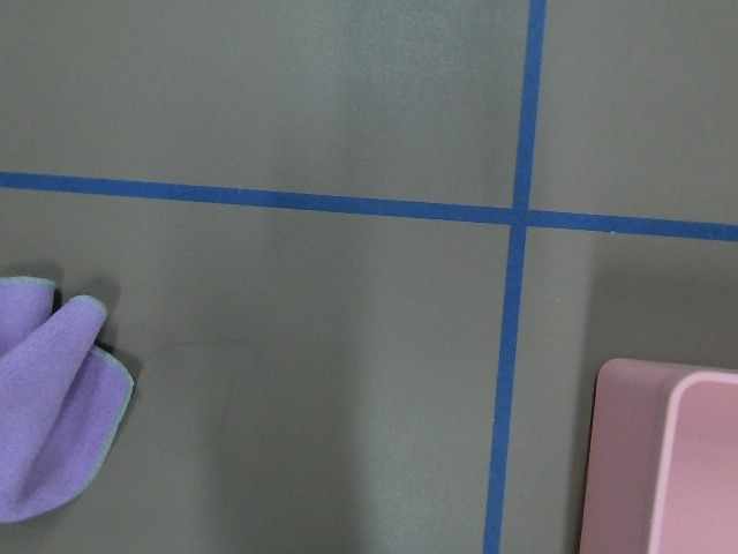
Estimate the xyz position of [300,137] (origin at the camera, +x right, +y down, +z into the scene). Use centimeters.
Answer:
(-4.3, -8.5, 32.9)

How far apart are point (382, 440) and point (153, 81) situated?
0.867 feet

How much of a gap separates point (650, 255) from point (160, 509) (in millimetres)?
339

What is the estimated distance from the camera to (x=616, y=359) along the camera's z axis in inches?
12.47

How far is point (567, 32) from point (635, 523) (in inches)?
10.68

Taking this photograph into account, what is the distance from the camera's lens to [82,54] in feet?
1.10

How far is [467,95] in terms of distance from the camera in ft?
1.06

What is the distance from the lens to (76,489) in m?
0.33

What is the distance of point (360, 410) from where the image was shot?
12.90 inches

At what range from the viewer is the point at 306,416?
32.9 cm

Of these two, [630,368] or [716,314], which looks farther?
[716,314]

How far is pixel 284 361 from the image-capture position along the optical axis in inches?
12.98

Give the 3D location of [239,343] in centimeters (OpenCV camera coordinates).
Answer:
(-8.1, 4.2, 33.1)

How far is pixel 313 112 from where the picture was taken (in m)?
0.33

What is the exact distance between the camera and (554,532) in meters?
0.32

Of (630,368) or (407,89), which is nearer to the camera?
(630,368)

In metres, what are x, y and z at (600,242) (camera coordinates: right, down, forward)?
(0.138, -0.019, 0.321)

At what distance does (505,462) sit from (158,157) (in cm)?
28.5

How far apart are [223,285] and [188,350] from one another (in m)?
0.05

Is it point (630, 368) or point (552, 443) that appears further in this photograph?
point (552, 443)

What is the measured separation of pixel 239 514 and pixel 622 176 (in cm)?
31.2
